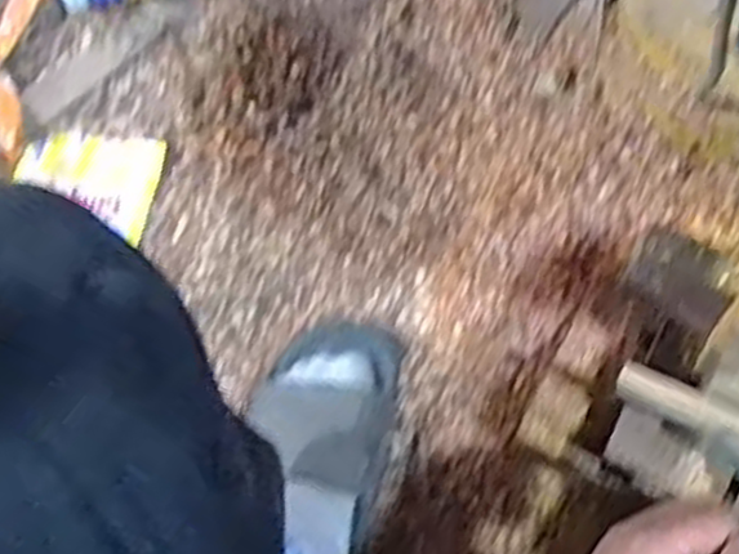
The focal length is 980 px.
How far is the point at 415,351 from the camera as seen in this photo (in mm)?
826

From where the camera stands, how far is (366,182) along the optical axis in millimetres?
892

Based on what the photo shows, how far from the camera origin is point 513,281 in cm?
76.8

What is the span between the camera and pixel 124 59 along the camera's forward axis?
38.69 inches

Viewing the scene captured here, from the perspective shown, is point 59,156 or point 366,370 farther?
point 59,156

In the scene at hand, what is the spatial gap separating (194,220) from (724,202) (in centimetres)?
47.2

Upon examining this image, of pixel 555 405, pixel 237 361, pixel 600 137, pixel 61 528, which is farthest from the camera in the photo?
pixel 237 361

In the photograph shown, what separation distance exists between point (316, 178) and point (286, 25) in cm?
19.4

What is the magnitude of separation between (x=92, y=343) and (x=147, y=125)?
23.16 inches

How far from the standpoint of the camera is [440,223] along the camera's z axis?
0.84 m

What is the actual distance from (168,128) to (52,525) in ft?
1.97

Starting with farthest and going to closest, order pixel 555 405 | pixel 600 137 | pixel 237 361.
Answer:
pixel 237 361
pixel 600 137
pixel 555 405

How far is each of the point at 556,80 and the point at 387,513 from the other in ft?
1.34

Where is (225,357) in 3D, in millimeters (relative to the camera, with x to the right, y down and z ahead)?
(-124, 70, 890)

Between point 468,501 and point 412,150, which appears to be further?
point 412,150

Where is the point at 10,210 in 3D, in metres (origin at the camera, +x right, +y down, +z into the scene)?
(-0.150, -0.029, 0.436)

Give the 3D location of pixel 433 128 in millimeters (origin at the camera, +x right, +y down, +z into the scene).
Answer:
(61, -138, 901)

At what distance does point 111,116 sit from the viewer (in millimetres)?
976

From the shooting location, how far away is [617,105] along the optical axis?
2.655 ft

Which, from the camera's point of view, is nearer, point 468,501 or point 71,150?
point 468,501

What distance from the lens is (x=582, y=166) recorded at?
75.5 centimetres

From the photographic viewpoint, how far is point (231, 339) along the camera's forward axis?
2.914ft

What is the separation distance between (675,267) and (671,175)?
0.530ft
